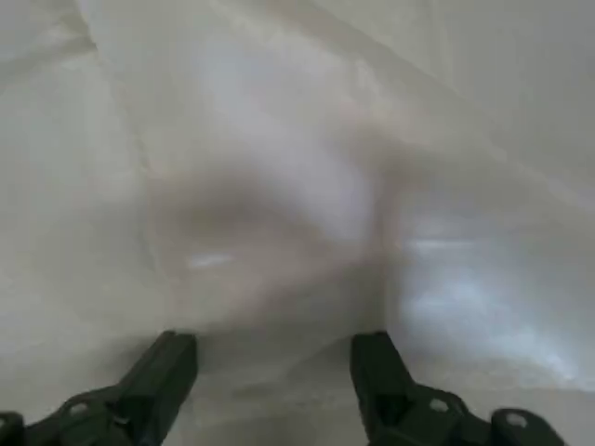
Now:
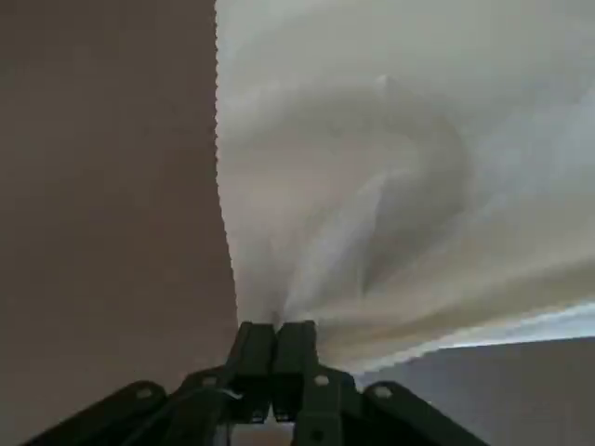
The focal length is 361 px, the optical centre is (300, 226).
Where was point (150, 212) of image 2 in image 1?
out of view
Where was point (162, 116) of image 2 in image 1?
out of view
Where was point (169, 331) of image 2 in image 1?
out of view
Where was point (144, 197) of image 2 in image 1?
out of view
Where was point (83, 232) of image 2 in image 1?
out of view
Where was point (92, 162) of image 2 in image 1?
out of view
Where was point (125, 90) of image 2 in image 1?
out of view
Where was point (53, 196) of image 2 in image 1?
out of view
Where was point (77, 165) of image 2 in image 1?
out of view
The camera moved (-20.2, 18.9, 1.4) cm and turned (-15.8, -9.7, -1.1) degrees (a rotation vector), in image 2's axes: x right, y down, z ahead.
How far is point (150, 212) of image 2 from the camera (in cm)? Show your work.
In image 1: out of view, so can't triangulate
Depth ≈ 27.2 cm
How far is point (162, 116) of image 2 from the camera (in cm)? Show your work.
In image 1: out of view, so can't triangulate
Depth ≈ 23.9 cm
